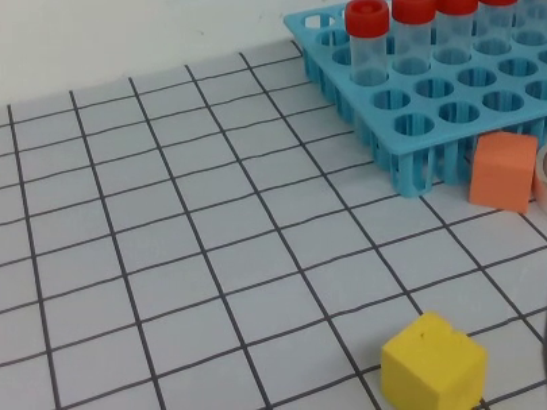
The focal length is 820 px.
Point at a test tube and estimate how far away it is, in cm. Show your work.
Location: (366, 12)
Endpoints: (350, 41), (385, 41)
Apparent size = 385 − 350 = 35 px
True size ≈ 2.3 cm
Distance from the camera = focal length × true size ÷ apparent size = 820 × 2.3 ÷ 35 = 53.9 cm
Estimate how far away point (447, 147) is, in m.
0.51
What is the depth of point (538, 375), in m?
0.39
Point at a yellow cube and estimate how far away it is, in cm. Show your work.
Location: (435, 368)
Endpoints: (381, 361), (485, 361)
Apparent size = 485 − 381 = 104 px
True size ≈ 4.6 cm
Distance from the camera = focal length × true size ÷ apparent size = 820 × 4.6 ÷ 104 = 36.3 cm
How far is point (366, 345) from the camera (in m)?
0.41
